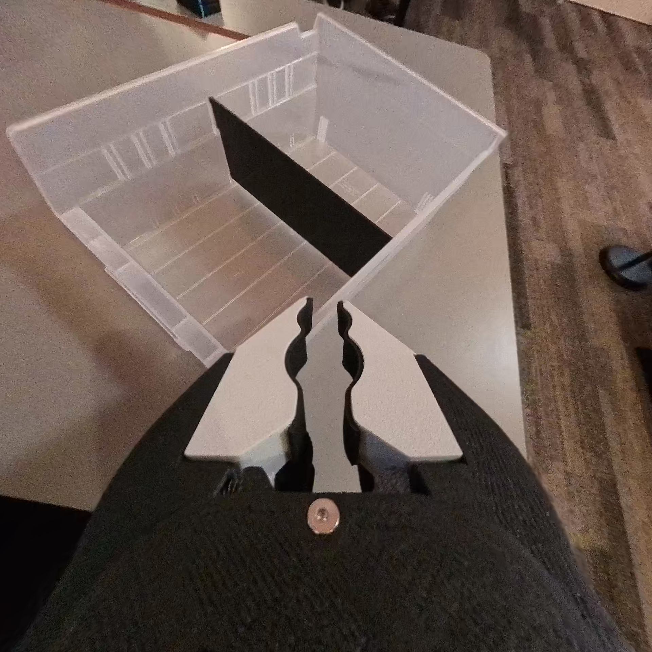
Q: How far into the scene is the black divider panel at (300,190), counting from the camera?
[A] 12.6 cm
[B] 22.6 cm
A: [B]
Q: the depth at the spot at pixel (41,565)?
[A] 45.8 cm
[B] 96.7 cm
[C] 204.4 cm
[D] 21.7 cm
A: [D]
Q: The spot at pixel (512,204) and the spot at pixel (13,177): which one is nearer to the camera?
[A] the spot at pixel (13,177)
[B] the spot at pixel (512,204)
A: [A]
